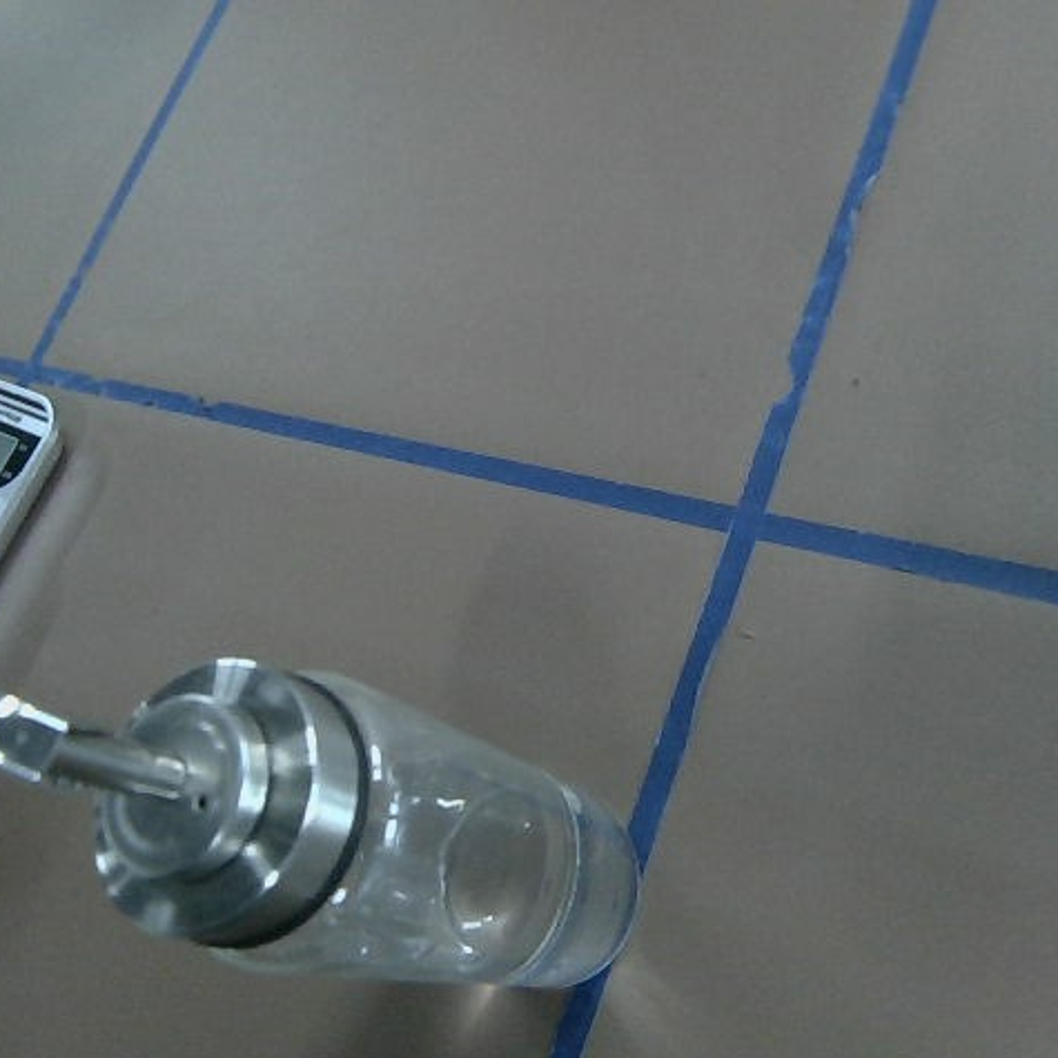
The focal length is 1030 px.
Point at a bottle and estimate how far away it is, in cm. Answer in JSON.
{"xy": [297, 823], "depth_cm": 18.5}
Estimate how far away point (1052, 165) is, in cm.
35.2
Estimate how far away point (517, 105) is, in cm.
46.6
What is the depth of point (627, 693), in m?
0.340
